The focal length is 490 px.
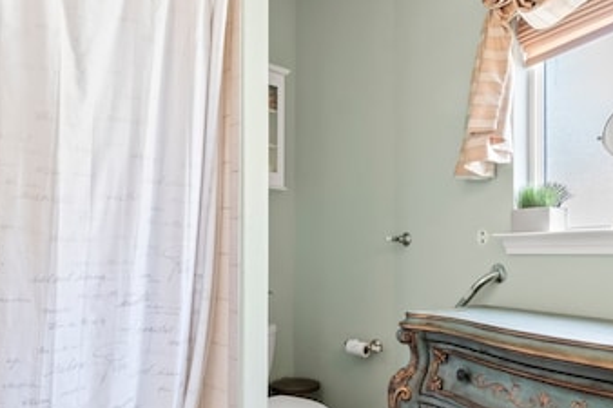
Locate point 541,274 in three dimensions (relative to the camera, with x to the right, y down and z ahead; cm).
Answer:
(82, 26, 175)

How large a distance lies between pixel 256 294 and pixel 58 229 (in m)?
0.62

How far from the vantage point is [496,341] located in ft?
4.07

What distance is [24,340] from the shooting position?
1.21 m

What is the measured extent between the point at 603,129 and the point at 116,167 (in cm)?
161

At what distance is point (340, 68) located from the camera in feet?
8.81

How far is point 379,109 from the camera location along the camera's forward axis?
247 centimetres

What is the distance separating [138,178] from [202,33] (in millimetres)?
512

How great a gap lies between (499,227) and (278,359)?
1.40 meters

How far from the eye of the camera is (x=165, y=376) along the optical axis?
1468 millimetres

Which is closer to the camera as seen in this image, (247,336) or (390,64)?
(247,336)

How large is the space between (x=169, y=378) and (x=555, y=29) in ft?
5.87

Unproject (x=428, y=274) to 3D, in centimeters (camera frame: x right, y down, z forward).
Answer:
(53, 32, 215)

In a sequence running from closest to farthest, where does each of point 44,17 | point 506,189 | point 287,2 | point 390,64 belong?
1. point 44,17
2. point 506,189
3. point 390,64
4. point 287,2

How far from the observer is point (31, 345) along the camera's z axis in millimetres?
1219

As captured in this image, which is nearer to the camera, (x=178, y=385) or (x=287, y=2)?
(x=178, y=385)

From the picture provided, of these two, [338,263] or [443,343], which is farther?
[338,263]

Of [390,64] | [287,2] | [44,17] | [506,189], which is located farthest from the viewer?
[287,2]

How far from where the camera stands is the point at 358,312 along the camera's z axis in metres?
2.45

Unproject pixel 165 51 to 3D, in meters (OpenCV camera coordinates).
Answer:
(-0.44, -0.46, 1.55)

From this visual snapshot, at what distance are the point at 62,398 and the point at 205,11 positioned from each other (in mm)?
1242

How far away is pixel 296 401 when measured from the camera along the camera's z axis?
83.1 inches

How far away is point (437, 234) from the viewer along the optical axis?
84.2 inches
